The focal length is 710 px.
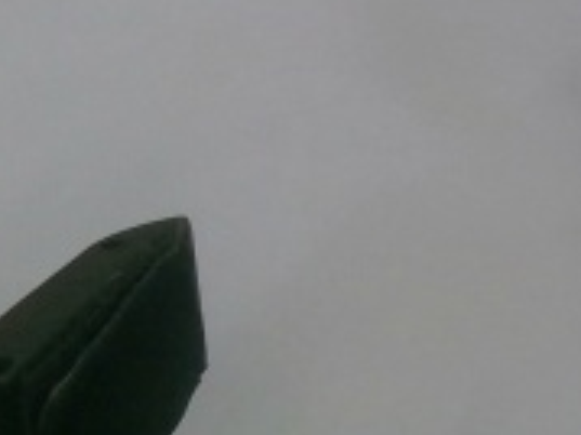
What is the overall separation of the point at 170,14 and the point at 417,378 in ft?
0.81

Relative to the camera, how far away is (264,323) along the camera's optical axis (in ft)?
0.91

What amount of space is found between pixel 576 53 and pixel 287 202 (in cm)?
24.0

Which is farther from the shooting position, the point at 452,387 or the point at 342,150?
the point at 342,150

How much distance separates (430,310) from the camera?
0.945 feet

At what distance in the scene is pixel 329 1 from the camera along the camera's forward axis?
0.43 meters

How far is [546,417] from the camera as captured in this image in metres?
0.26

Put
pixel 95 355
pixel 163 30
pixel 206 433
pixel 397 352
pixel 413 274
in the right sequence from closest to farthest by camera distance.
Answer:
pixel 95 355 → pixel 206 433 → pixel 397 352 → pixel 413 274 → pixel 163 30

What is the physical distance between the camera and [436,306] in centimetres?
28.9

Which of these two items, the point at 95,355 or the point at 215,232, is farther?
the point at 215,232

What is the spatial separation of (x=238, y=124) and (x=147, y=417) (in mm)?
275

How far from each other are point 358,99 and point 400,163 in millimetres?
50

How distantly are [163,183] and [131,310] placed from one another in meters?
0.24

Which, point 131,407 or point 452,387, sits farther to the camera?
point 452,387

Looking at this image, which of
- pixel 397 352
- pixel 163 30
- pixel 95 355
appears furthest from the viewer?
pixel 163 30

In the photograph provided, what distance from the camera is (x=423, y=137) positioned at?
36.0cm

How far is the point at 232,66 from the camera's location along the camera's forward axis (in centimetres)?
38.0

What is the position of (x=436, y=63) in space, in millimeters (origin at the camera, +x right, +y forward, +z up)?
(86, 406, 91)

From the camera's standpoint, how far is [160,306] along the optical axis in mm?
86

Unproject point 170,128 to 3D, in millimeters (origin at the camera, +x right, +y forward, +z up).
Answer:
(-54, 344, 42)

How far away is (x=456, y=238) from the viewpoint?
1.037 feet

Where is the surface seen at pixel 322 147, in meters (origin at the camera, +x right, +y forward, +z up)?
(0.017, 0.347, 0.034)

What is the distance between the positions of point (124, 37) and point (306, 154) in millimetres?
119
